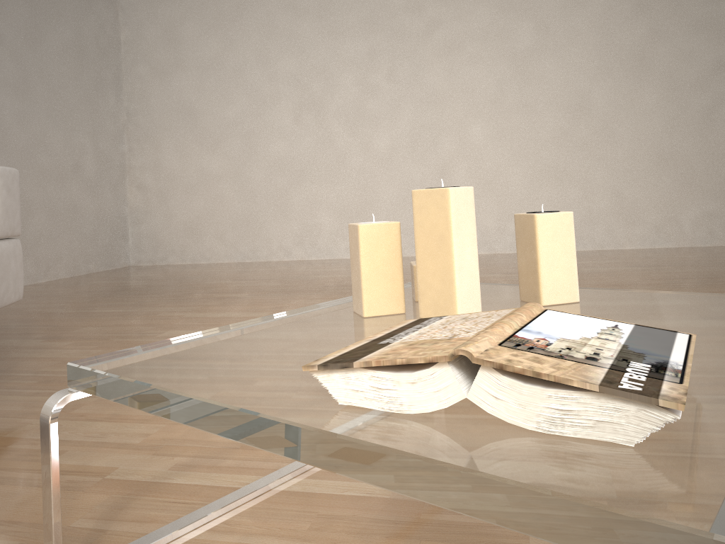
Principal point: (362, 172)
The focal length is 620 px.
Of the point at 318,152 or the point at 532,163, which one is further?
the point at 318,152

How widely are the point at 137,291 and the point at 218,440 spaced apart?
8.11 ft

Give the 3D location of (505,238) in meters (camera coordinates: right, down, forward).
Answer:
(1.01, 0.46, 4.35)

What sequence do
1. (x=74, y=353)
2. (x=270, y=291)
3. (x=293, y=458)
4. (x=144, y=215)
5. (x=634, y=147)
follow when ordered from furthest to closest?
(x=144, y=215)
(x=634, y=147)
(x=270, y=291)
(x=74, y=353)
(x=293, y=458)

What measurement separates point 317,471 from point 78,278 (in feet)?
12.8

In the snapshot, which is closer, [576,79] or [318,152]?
[576,79]

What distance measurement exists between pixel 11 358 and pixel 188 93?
3.37m

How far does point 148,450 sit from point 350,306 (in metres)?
0.47

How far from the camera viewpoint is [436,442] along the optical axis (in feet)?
1.41

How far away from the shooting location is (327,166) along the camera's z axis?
4711mm

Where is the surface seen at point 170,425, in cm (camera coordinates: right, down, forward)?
(-38, 50, 123)

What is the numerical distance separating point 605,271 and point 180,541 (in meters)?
2.72

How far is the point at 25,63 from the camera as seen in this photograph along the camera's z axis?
13.7 ft

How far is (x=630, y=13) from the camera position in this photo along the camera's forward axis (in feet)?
13.7

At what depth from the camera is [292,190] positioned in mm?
4780

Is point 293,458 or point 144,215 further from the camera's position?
point 144,215

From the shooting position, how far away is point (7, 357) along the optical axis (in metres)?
1.93

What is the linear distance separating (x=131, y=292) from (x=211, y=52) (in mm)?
2289

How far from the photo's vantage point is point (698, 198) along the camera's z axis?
159 inches

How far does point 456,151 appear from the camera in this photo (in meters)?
4.46

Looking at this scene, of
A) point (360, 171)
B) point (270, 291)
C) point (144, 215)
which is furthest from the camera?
point (144, 215)

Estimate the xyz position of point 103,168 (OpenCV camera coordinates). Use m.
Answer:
(-2.05, -0.03, 4.89)

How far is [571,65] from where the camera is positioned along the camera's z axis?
4273 millimetres
